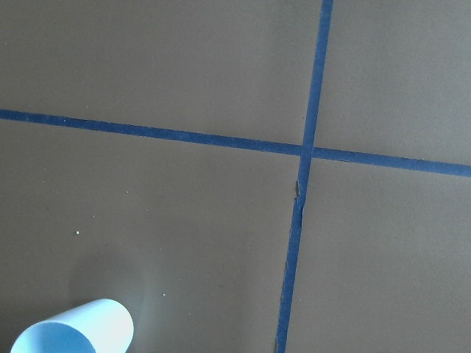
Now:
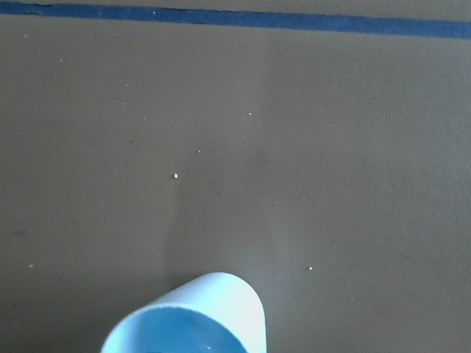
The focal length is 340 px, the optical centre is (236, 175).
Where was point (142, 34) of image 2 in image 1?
[56, 135]
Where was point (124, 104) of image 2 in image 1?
[43, 181]
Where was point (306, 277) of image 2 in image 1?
[161, 301]
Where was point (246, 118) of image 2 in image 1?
[125, 194]
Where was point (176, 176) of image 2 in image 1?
[77, 232]
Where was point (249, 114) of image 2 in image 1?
[127, 192]
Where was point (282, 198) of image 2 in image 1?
[147, 248]
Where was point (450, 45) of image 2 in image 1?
[247, 153]
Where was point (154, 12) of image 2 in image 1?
[65, 120]
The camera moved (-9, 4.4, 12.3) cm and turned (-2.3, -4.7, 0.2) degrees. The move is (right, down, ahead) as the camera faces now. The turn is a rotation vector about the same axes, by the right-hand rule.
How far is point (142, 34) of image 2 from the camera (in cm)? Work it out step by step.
In image 1: (56, 135)
Lens distortion: small
Without the rotation = (56, 135) rotated by (2.3, 4.7, -0.2) degrees = (89, 123)
Shift in y = 123 - 34 = 89 px
Pixels from centre = 123 - 175 = -52 px
Depth = (focal length × move down - pixels from centre × move ahead) / shift = (340 × 4.4 - (-52) × 12.3) / 89 = (1496 - (-639.6)) / 89 = 2135.6 / 89 = 24.0 cm
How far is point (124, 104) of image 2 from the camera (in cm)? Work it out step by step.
In image 1: (43, 181)
Lens distortion: small
Without the rotation = (43, 181) rotated by (2.3, 4.7, -0.2) degrees = (78, 168)
Shift in y = 168 - 104 = 64 px
Pixels from centre = 168 - 175 = -7 px
Depth = (focal length × move down - pixels from centre × move ahead) / shift = (340 × 4.4 - (-7) × 12.3) / 64 = (1496 - (-86.1)) / 64 = 1582.1 / 64 = 24.7 cm
